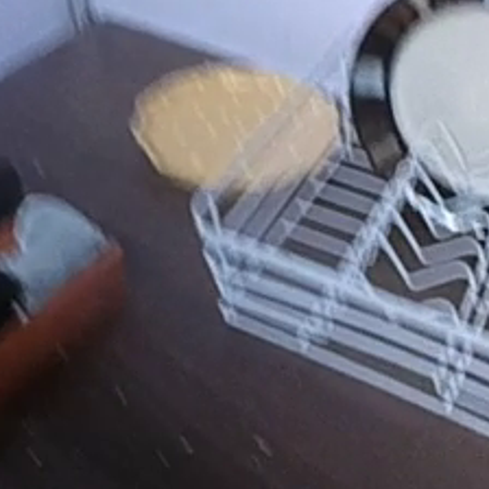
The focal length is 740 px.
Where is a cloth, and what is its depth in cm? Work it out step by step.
Pixel: (60, 241)
Edges: (14, 276), (77, 212)
Apparent span = √((77 − 14)² + (276 − 212)²) = 90 px
True span ≈ 6.7 cm
Distance = focal length × true span ÷ apparent span = 740 × 6.7 ÷ 90 = 55.1 cm
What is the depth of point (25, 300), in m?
0.517
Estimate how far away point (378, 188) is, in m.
0.627
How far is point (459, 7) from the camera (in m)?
0.489
